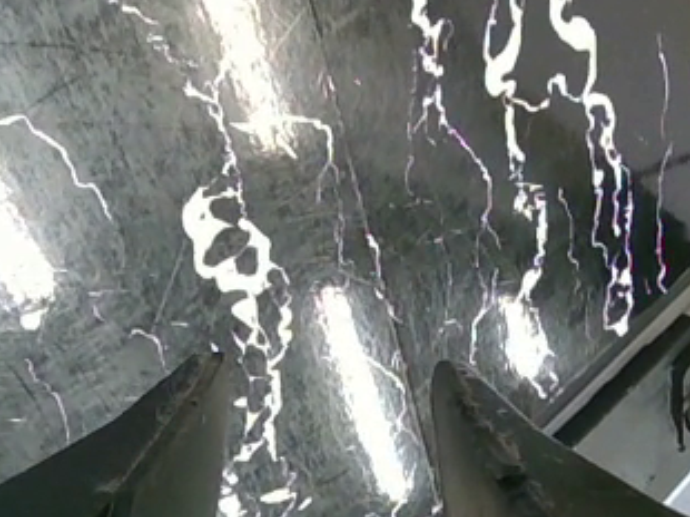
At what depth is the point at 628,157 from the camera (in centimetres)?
40.0

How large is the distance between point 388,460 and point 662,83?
0.21 m

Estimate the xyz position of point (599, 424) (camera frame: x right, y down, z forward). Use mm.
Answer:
(135, 88, 460)

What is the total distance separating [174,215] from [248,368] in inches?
2.52

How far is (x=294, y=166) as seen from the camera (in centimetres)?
27.3

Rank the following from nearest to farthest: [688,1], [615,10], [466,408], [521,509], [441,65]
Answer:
[521,509] < [466,408] < [441,65] < [615,10] < [688,1]

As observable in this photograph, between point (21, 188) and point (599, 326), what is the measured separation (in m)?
0.30

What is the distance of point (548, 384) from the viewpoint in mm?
418

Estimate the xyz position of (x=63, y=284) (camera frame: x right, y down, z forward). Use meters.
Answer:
(-0.076, 0.007, 0.234)

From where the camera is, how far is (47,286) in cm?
23.1

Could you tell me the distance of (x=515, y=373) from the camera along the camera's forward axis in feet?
1.29

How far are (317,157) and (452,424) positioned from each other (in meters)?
0.16

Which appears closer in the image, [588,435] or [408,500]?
[408,500]

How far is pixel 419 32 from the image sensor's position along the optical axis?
289mm

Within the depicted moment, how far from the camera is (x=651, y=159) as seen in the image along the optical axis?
413 mm

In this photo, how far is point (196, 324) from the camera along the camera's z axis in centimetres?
26.8

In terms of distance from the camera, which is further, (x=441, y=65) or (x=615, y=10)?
(x=615, y=10)

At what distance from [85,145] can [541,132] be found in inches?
7.64

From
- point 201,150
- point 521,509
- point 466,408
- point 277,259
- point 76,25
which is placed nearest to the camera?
point 521,509

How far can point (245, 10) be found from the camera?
24.4cm

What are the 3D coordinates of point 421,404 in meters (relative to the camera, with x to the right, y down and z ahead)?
(0.031, 0.060, 0.356)

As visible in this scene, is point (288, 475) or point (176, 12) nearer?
point (176, 12)

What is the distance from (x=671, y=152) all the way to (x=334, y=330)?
213 millimetres
